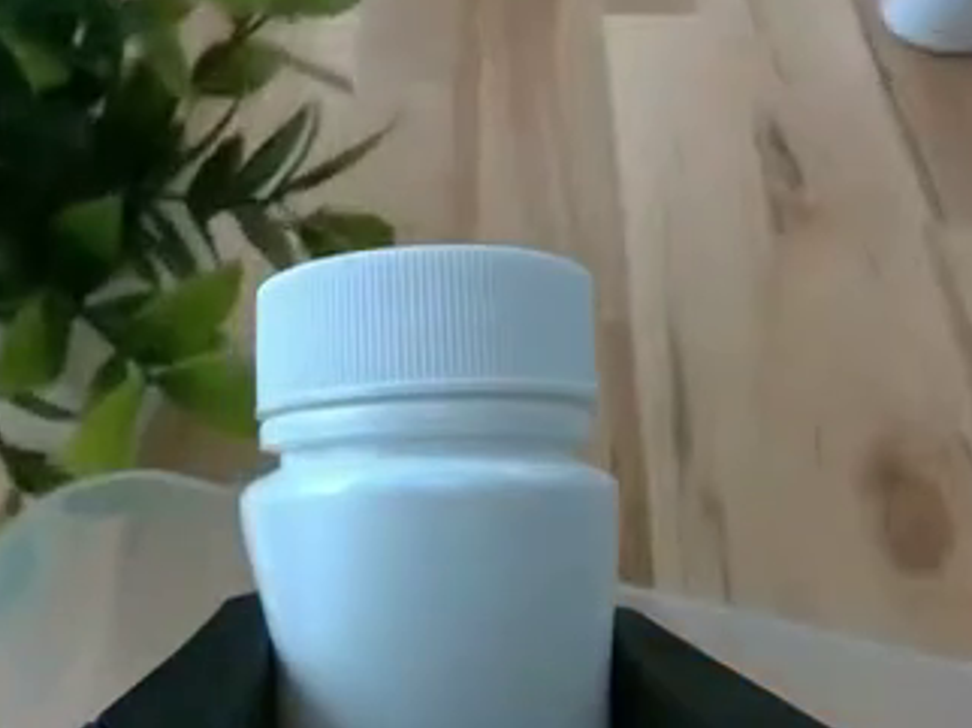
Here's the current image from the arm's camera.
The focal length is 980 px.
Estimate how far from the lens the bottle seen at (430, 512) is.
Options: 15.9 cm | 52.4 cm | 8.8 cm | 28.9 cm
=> 8.8 cm
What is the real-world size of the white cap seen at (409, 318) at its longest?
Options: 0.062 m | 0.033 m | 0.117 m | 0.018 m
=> 0.033 m
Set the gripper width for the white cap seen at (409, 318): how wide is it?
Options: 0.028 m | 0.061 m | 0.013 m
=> 0.013 m
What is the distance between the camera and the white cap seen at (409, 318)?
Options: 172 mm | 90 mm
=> 90 mm
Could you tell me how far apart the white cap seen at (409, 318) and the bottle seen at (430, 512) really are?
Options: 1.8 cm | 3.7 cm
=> 1.8 cm
